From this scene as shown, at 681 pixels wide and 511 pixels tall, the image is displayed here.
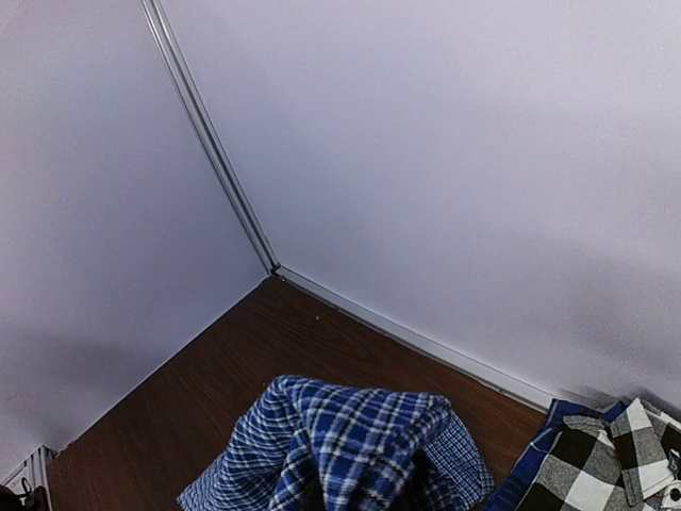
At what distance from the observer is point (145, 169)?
0.602 meters

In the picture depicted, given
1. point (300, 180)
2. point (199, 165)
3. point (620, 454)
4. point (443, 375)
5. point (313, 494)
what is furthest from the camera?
point (199, 165)

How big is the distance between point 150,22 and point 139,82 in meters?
0.120

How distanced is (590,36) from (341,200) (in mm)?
381

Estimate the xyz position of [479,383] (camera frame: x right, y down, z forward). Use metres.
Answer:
(0.181, 0.176, 0.445)

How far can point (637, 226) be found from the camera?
21.9 cm

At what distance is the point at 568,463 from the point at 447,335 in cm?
27.6

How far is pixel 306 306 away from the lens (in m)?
0.684

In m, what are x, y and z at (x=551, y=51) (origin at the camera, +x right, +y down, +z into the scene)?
(0.144, -0.142, 0.197)

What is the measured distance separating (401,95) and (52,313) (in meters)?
0.692

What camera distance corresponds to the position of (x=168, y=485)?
1.412ft

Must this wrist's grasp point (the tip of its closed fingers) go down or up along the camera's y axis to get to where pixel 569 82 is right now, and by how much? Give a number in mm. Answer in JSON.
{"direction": "up", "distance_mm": 176}

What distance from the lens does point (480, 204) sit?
333mm

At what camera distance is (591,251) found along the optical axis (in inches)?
10.47

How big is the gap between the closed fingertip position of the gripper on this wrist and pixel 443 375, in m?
0.423

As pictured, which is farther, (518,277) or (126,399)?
(126,399)

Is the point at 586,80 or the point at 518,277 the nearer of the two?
the point at 586,80

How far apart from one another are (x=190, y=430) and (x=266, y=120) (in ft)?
1.682

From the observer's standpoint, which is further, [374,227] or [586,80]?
[374,227]

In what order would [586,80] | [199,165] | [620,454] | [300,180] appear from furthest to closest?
[199,165], [300,180], [620,454], [586,80]

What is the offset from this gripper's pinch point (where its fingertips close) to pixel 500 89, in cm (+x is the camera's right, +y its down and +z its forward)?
(12.0, -18.3, 15.4)

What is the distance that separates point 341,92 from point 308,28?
83 mm

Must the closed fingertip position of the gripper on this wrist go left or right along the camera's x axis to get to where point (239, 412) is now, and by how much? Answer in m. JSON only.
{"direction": "left", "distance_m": 0.170}

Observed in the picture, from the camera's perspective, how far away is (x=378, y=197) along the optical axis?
44.1cm

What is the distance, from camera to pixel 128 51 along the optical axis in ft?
1.664

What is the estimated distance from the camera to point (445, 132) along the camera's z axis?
0.313 meters

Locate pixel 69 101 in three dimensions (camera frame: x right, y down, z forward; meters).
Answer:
(-0.482, -0.265, 0.462)
